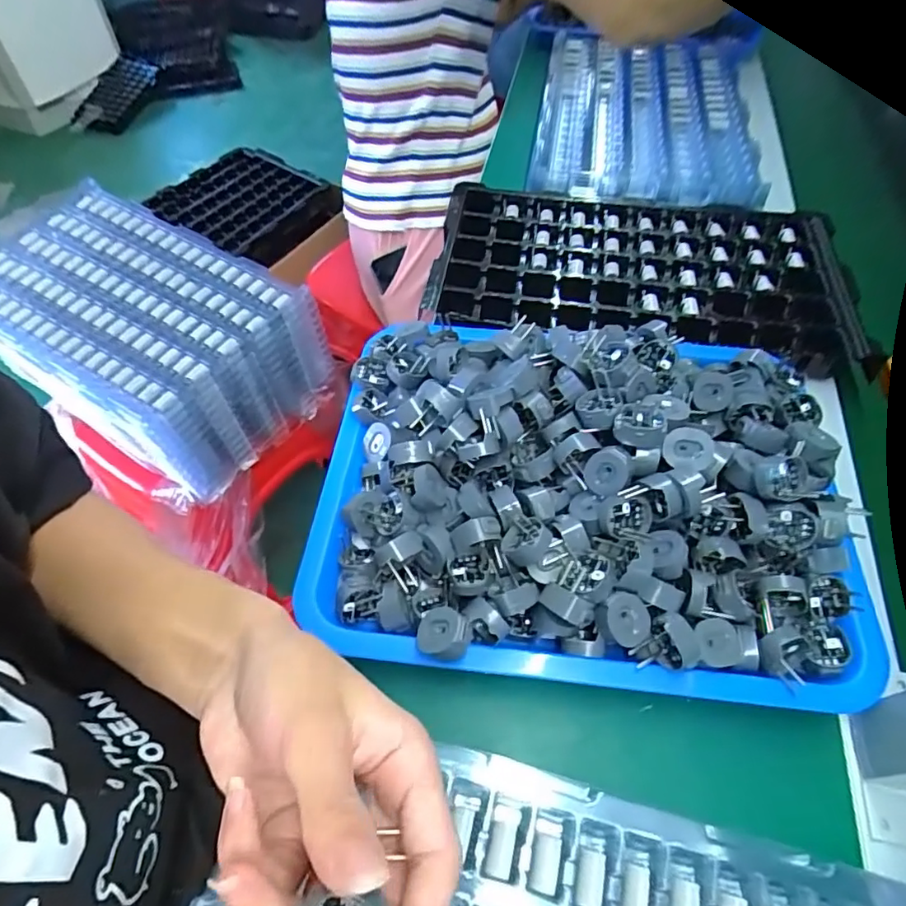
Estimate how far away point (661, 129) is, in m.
0.592
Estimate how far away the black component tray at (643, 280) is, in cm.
49.3
